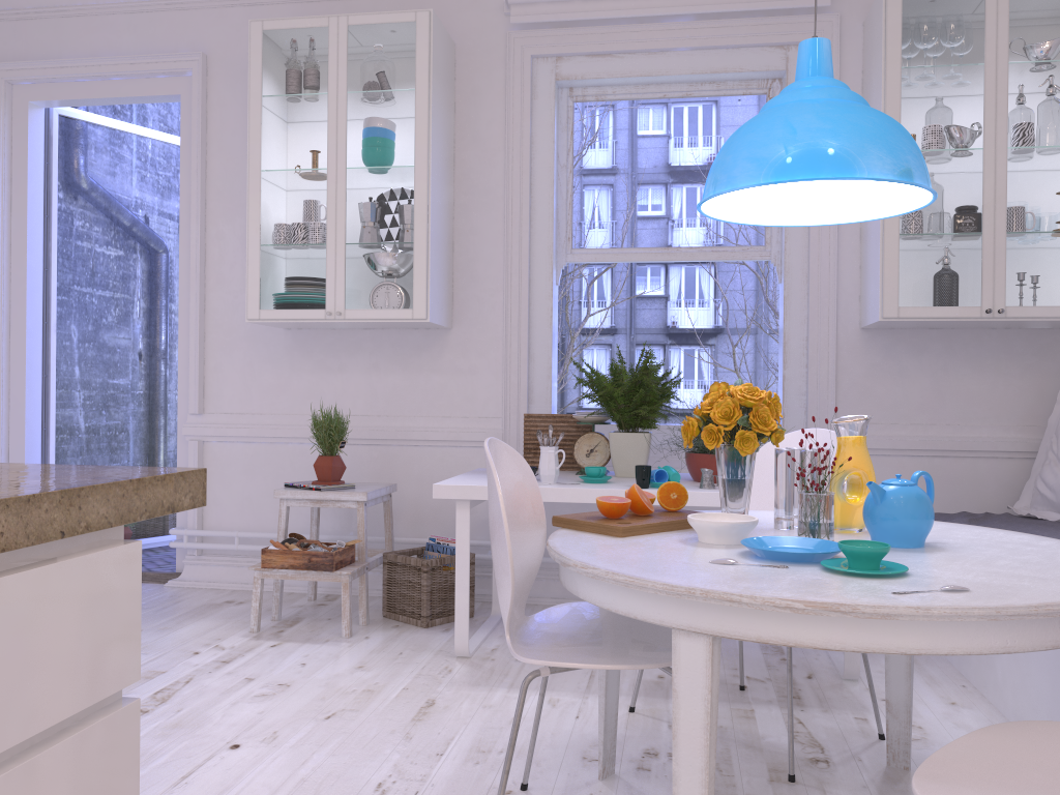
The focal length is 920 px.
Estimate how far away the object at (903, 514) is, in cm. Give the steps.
Endpoints: (898, 475), (898, 548)
Actual span ≈ 15.3 cm
Span in the image = 548 − 475 = 73 px
Distance = focal length × actual span / span in the image = 920 × 15.3 / 73 = 192.8 cm
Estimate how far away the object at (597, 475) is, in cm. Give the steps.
Endpoints: (578, 476), (611, 476)
Actual span ≈ 12.1 cm
Span in the image = 611 − 578 = 33 px
Distance = focal length × actual span / span in the image = 920 × 12.1 / 33 = 337.3 cm
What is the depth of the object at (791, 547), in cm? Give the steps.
Endpoints: (741, 543), (838, 545)
Actual span ≈ 18.6 cm
Span in the image = √((838 − 741)² + (545 − 543)²) = 97 px
Distance = focal length × actual span / span in the image = 920 × 18.6 / 97 = 176.4 cm
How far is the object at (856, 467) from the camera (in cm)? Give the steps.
Endpoints: (853, 414), (853, 533)
Actual span ≈ 27.0 cm
Span in the image = 533 − 414 = 119 px
Distance = focal length × actual span / span in the image = 920 × 27.0 / 119 = 208.7 cm
